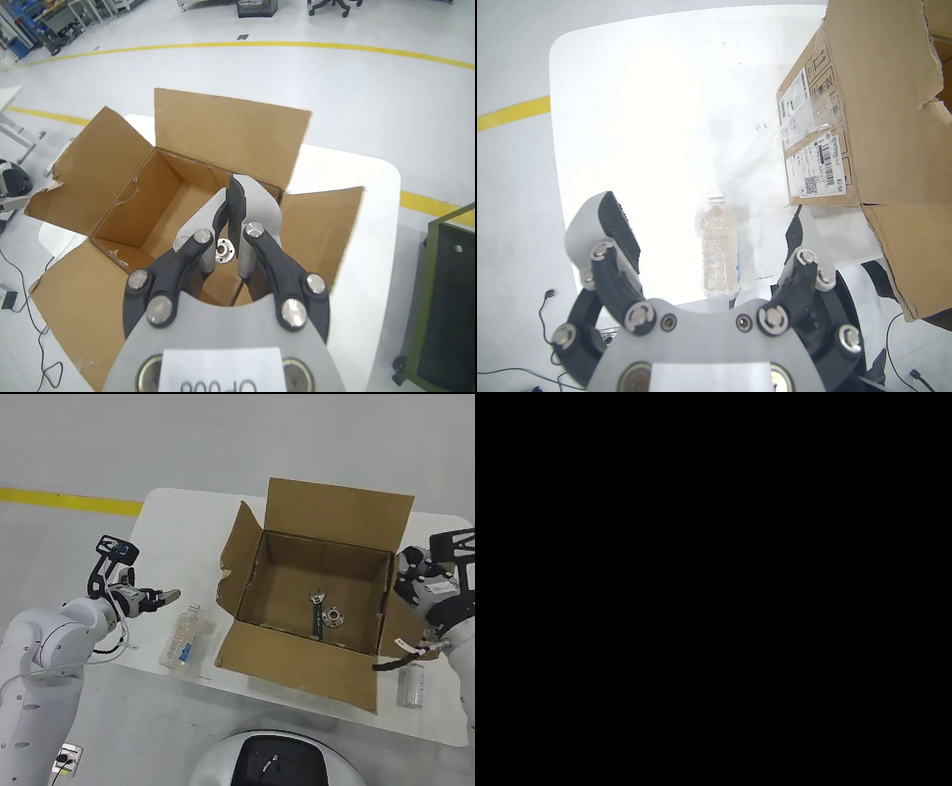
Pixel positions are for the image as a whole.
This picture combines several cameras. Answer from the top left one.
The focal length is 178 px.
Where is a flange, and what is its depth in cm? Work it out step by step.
Location: (223, 251)
Opposite edges: (225, 238), (225, 263)
Size in pixels = 263 - 238 = 25 px
Physical size: about 5.7 cm
Distance from the camera = focal length * physical size / size in pixels = 178 * 5.7 / 25 = 40.6 cm
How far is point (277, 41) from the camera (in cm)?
187.2
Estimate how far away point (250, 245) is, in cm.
8.4
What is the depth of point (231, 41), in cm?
204.5
